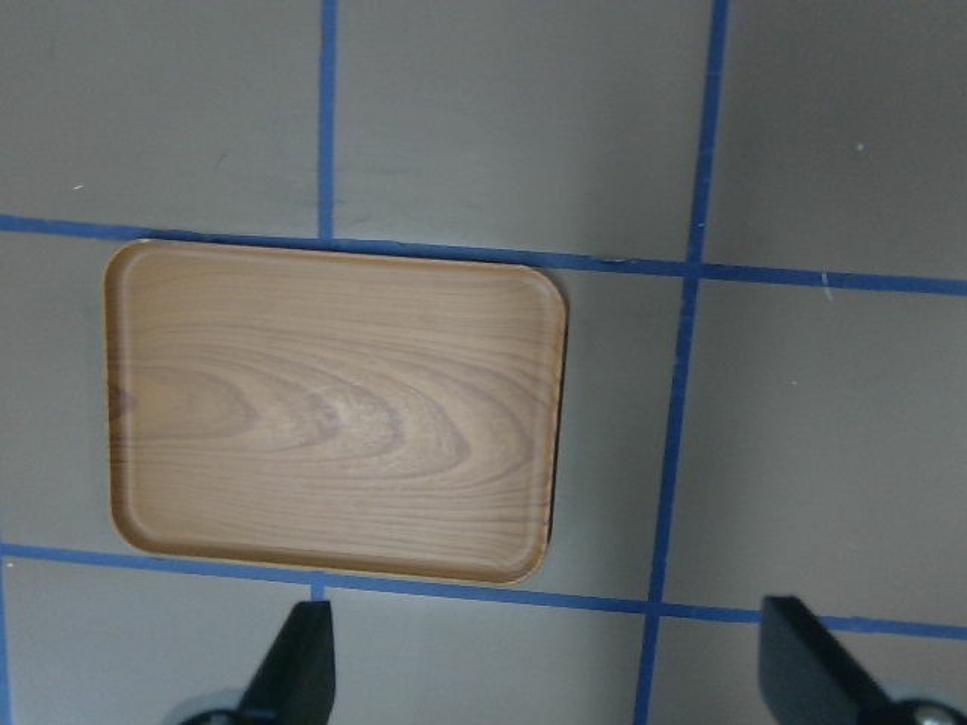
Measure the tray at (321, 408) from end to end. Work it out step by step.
True size ≈ 31.0 cm
Opposite edges: (109, 394), (556, 428)
Size in the image = √((556 − 109)² + (428 − 394)²) = 448 px
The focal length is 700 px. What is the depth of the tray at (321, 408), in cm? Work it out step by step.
Depth = focal length × true size ÷ size in the image = 700 × 31.0 ÷ 448 = 48.4 cm
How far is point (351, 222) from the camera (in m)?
0.461
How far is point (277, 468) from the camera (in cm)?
48.9
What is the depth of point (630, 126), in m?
0.442
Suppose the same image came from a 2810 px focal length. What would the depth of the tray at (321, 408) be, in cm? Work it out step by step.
Depth = focal length × true size ÷ size in the image = 2810 × 31.0 ÷ 448 = 194.4 cm
